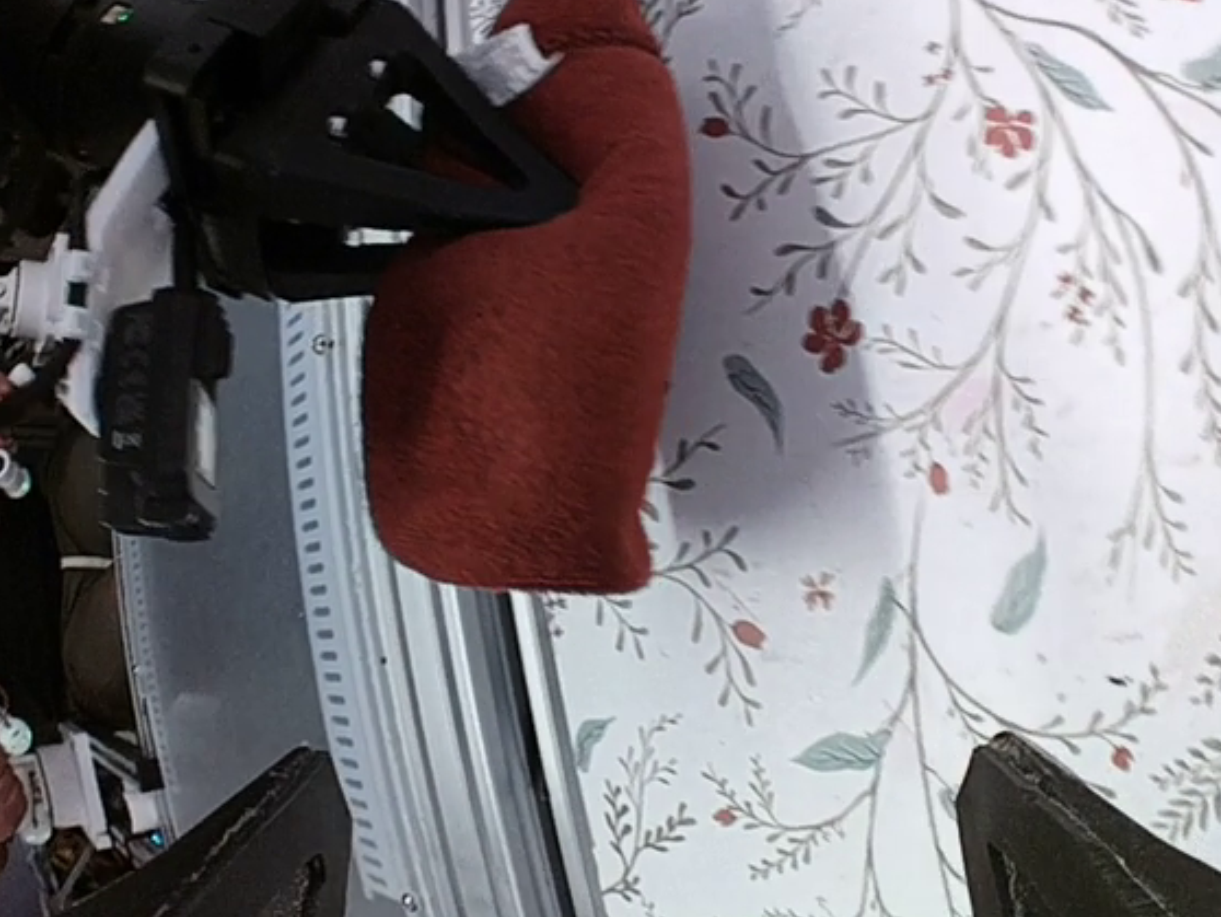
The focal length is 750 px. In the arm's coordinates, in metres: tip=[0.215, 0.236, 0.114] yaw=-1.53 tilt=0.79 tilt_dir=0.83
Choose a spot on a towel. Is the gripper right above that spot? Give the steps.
Towel: at (517, 344)
Going straight down, the gripper lands at: (897, 635)
Gap right in the image ≈ -0.054 m
Gap up in the image ≈ 0.072 m
Image right, in the arm's axes = (cos(yaw), sin(yaw)) = (cos(-1.53), sin(-1.53)) = (0.041, -0.999)
Image up, in the arm's axes = (-sin(yaw), cos(yaw)) = (0.999, 0.041)
Move = gap right × image right + gap up × image up = -0.054 × (0.041, -0.999) + 0.072 × (0.999, 0.041) = (0.070, 0.057) m
Goal = tip + move = (0.215, 0.236) + (0.070, 0.057) = (0.285, 0.293) m
Distance to move = √(0.070² + 0.057²) = 0.090 m
Lined up (within 0.02 m)? 0.090 ≥ 0.02, so no
